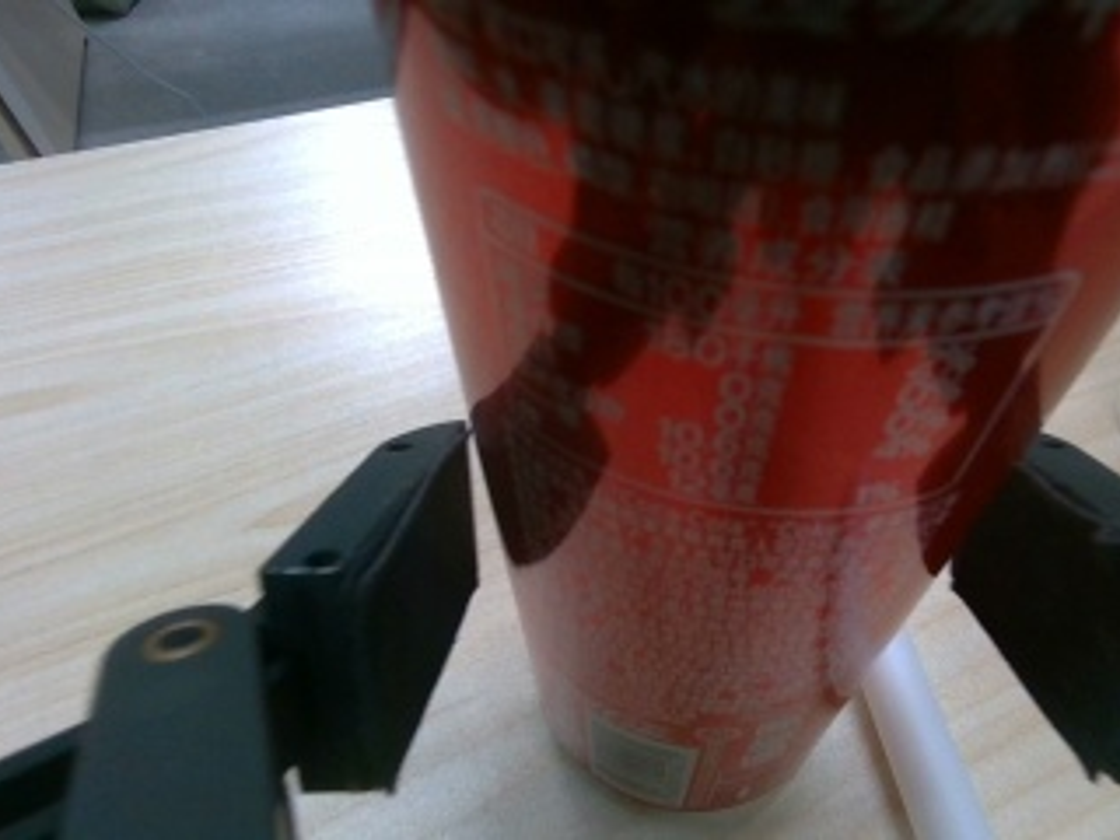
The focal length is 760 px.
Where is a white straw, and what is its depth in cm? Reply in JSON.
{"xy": [932, 778], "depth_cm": 13.5}
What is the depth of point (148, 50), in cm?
153.9
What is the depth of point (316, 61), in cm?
155.4
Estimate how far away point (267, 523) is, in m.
0.163
